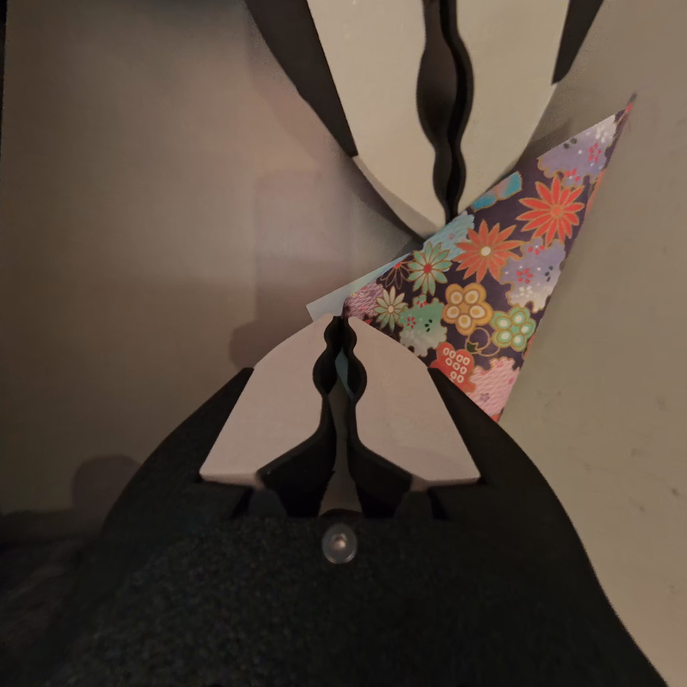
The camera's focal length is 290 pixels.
Input: Between the point at (414, 442) and the point at (611, 563), what's closest to the camera? Answer in JSON.
Output: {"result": "point at (414, 442)"}
Input: How far apart are the point at (632, 173) and the point at (414, 442) in real space, point to point in centimeters? No need to be exact. Answer in JSON.
Output: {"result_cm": 15}
Input: How much distance separates the camera from the point at (87, 287) in centimeters? No need to be exact. Answer in JSON.
Output: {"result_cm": 17}
